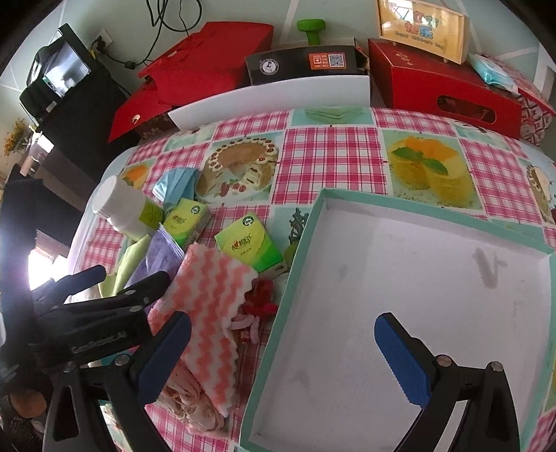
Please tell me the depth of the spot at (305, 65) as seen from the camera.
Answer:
About 28.9 cm from the camera.
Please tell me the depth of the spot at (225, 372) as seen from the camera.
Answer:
About 13.6 cm from the camera.
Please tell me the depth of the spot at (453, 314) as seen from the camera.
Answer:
About 13.2 cm from the camera.
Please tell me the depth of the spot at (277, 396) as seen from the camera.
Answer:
About 14.1 cm from the camera.
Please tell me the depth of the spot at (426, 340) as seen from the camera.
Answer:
About 13.0 cm from the camera.
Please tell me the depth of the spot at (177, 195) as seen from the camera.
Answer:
About 25.1 cm from the camera.
